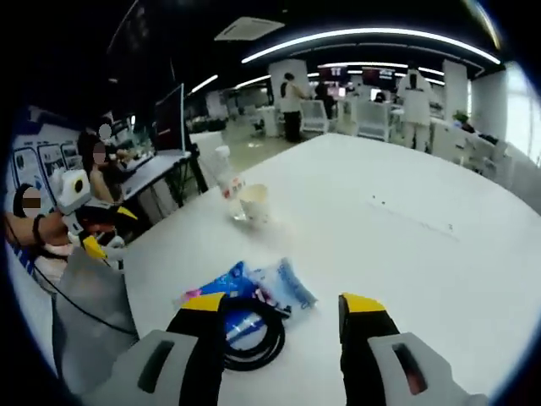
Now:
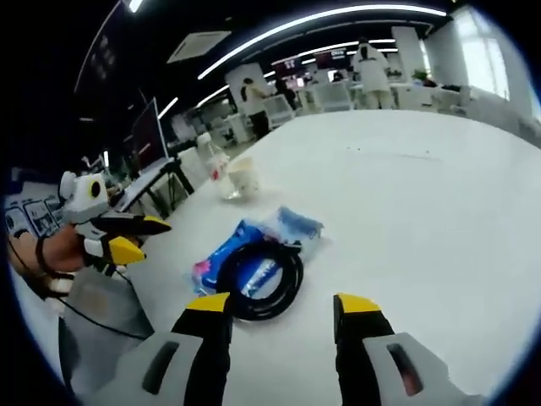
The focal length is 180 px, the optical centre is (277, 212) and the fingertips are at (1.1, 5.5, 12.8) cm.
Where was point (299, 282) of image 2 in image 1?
[279, 348]
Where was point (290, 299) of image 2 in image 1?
[267, 359]
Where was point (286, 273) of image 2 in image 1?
[270, 332]
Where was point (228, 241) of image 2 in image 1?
[223, 276]
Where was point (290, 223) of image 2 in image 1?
[287, 283]
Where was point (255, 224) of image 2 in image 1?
[253, 271]
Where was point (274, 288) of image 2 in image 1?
[257, 343]
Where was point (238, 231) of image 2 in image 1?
[235, 271]
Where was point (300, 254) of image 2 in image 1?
[287, 320]
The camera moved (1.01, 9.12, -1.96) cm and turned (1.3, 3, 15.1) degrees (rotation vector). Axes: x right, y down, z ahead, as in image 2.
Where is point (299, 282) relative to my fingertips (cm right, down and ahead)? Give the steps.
Same point in image 1: (279, 348)
Lens distortion: too large to triangulate
Depth ≈ 19.0 cm
Right of the camera ≈ 2.4 cm
Down from the camera ≈ 8.0 cm
From the fingertips = (right, down, depth) - fingertips = (2.4, 8.0, 19.0) - (1.1, 5.5, 12.8) = (1.3, 2.5, 6.2) cm
Would closing now pinch that exact spot? no
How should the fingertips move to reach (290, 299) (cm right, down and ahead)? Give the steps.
Same point in image 1: (267, 359)
Lens distortion: too large to triangulate
Depth ≈ 18.4 cm
Right of the camera ≈ 1.4 cm
Down from the camera ≈ 9.8 cm
From the fingertips = (right, down, depth) - fingertips = (1.4, 9.8, 18.4) - (1.1, 5.5, 12.8) = (0.3, 4.3, 5.6) cm
Would closing now pinch that exact spot? no
